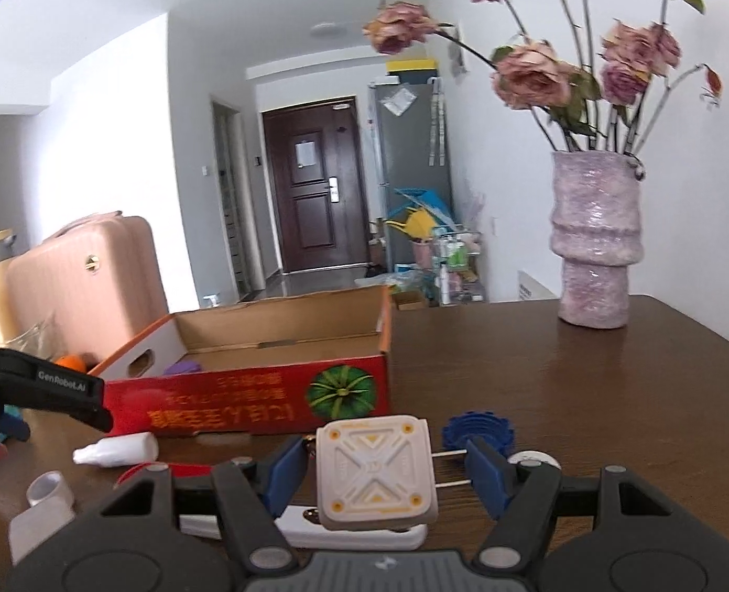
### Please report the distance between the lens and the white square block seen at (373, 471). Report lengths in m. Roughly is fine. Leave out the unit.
0.12

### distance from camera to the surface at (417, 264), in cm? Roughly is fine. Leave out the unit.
281

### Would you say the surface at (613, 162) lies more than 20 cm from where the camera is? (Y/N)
Y

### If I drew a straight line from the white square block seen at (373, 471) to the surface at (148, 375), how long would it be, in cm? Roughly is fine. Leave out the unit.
44

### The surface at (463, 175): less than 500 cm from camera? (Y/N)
Y

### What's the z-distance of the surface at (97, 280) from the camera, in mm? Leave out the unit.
494

